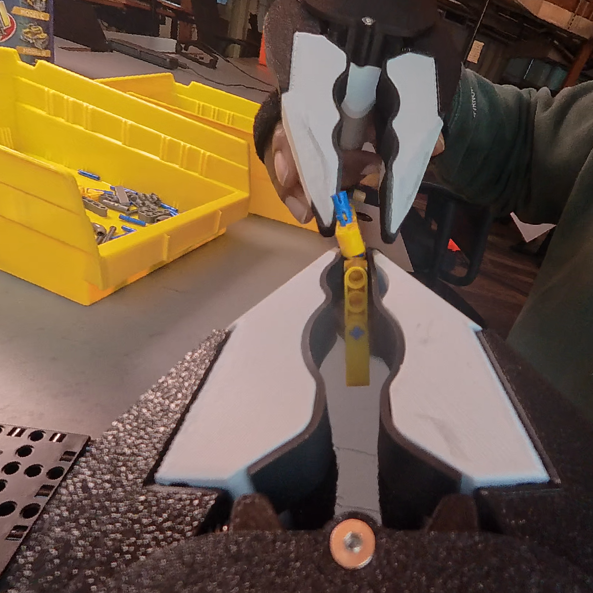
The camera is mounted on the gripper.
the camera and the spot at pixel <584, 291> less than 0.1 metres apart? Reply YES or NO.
NO.

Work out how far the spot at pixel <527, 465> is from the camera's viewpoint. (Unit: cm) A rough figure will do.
6

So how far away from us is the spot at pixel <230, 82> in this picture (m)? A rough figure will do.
1.10

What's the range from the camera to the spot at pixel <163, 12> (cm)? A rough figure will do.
402

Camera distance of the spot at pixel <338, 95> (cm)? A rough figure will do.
18

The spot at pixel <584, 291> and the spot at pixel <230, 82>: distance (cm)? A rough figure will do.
109

